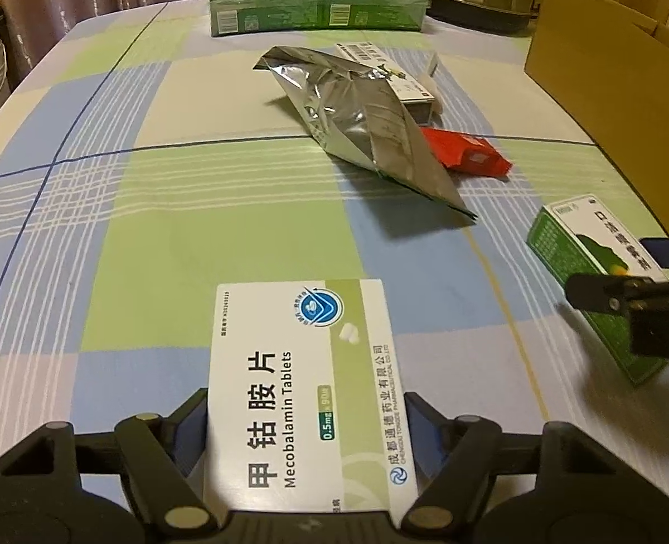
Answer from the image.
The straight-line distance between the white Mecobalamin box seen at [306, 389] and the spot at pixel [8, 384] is 0.157 meters.
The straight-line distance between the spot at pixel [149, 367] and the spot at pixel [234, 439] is 0.072 meters.
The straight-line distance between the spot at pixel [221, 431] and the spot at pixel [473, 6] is 0.605 meters.
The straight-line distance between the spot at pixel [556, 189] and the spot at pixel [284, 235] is 0.208 meters.
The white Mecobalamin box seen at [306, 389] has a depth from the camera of 0.139 meters.
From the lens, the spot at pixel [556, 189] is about 0.282 meters away.
